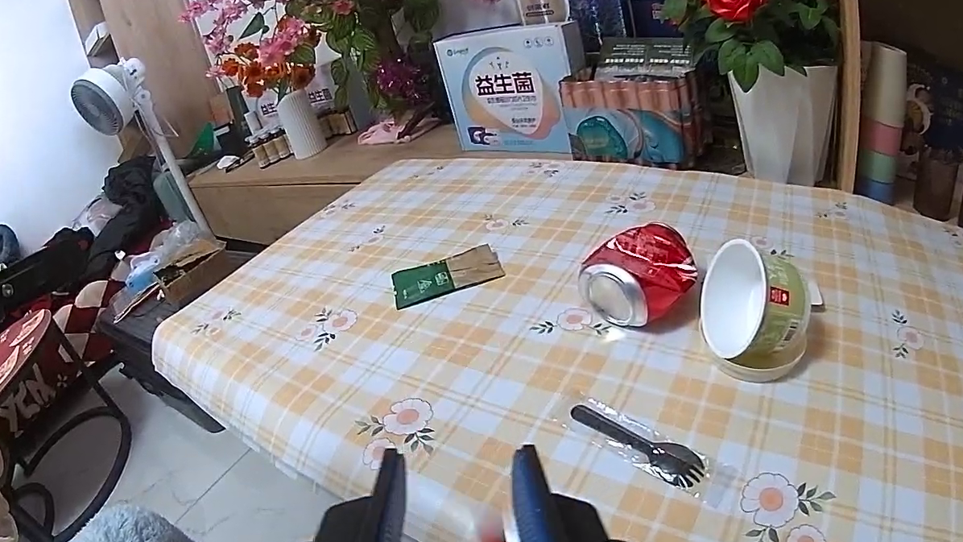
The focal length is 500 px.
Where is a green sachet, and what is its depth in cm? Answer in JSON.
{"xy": [447, 276], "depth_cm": 51.2}
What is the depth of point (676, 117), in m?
0.60
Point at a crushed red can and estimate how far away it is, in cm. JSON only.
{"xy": [641, 276], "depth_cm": 37.5}
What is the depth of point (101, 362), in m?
1.56
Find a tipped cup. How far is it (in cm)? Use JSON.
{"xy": [758, 313], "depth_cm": 28.5}
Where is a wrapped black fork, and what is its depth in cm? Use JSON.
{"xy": [641, 442], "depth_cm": 31.3}
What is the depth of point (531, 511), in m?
0.10
